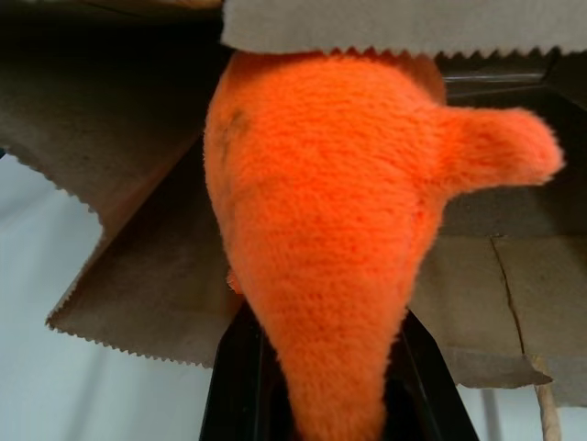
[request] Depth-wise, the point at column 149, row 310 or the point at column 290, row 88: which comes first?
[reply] point at column 290, row 88
